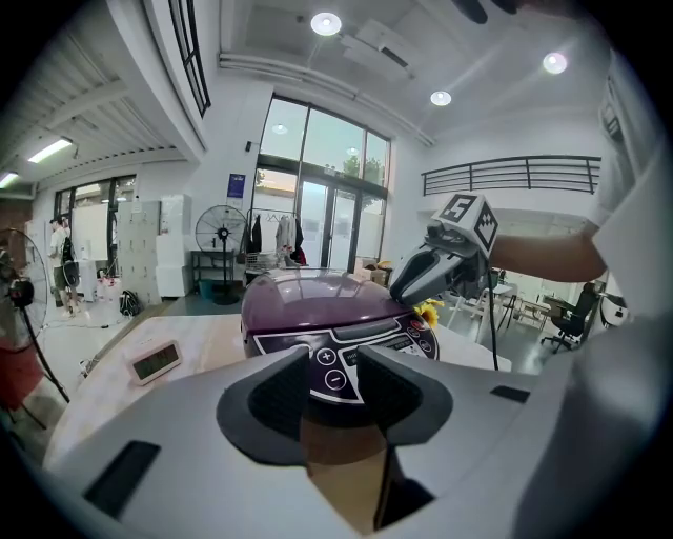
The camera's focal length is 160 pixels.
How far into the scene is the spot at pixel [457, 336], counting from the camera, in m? Its depth is about 0.518 m.
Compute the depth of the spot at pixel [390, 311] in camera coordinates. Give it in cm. That's 18.7 cm.
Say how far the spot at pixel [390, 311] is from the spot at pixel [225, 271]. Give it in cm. Approximately 261.5 cm.
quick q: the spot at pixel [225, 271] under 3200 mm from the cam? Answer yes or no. Yes
